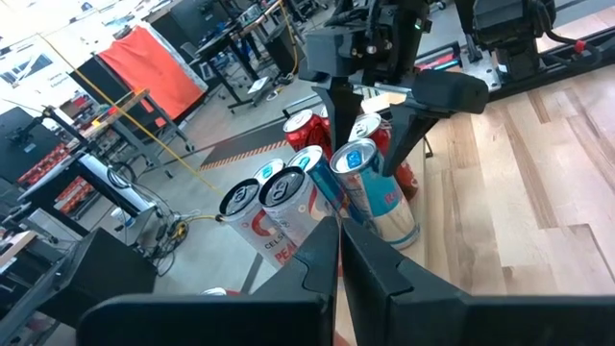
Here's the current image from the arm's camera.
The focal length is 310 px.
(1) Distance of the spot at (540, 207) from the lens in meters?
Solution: 0.4 meters.
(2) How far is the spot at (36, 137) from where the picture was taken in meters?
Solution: 2.6 meters.
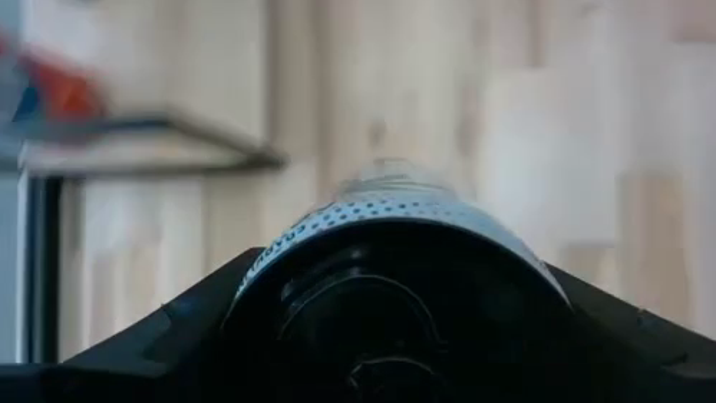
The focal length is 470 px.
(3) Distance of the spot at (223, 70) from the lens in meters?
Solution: 0.3 meters.
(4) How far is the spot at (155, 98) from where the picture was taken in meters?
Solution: 0.3 meters.
